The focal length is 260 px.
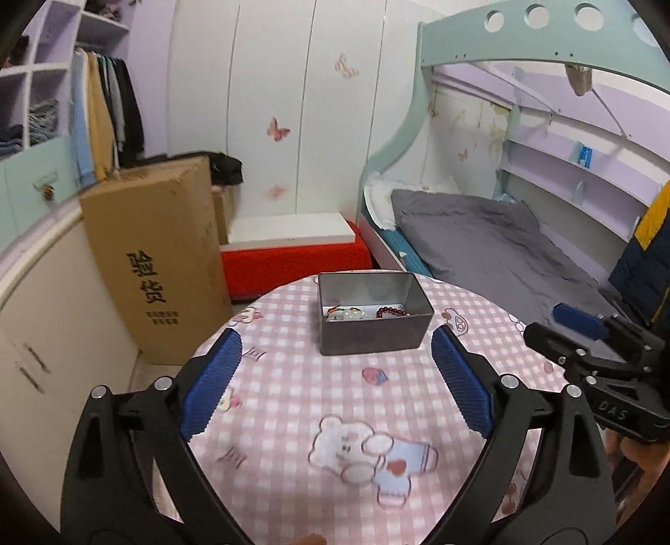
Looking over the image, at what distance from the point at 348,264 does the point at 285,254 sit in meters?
0.33

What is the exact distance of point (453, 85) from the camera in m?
1.24

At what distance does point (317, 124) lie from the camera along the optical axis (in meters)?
1.26

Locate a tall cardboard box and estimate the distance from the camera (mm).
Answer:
(154, 268), 713 mm

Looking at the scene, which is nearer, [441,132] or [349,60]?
[349,60]

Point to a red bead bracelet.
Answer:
(391, 311)

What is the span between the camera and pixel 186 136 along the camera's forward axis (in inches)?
43.11

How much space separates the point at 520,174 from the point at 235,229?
1.91 m

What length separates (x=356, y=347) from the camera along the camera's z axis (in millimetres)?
317

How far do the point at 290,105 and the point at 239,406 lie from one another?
52.82 inches

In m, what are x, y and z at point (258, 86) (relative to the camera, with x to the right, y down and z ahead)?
(-0.397, -0.876, 1.069)

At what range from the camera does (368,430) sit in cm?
23.3

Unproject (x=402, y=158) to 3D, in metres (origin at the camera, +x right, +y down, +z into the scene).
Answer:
(0.397, -0.606, 1.462)

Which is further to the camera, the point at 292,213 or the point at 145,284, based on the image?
the point at 292,213

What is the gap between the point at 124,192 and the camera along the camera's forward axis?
1.813 feet

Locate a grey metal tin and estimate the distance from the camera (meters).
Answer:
[372,335], 0.307 meters

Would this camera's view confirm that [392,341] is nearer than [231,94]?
Yes

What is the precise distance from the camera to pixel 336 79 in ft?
3.74

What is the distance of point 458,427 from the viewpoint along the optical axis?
0.754ft

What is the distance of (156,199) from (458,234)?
1.22 m

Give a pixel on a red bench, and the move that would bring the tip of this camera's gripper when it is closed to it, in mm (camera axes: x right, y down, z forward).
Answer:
[292,260], offset (-212, -25, 1110)
